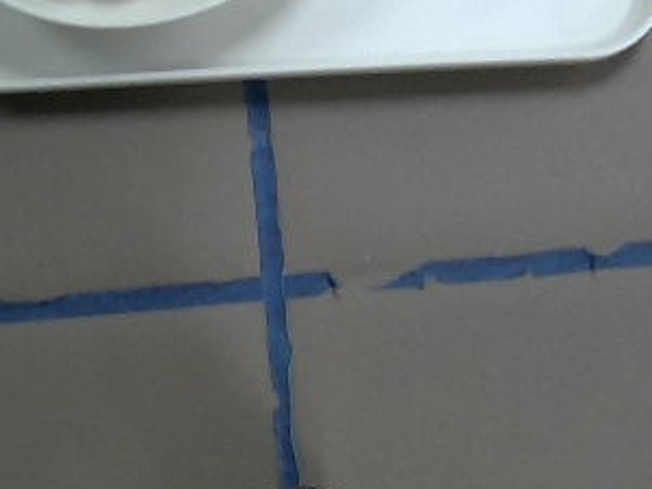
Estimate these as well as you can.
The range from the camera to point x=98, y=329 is 40 cm.
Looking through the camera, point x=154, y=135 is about 41 cm away.
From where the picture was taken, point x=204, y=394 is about 39 cm away.
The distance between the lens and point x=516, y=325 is 40 cm.
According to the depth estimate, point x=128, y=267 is 40 cm from the camera.
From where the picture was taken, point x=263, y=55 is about 42 cm away.
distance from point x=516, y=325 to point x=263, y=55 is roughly 15 cm
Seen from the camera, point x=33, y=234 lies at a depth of 41 cm.
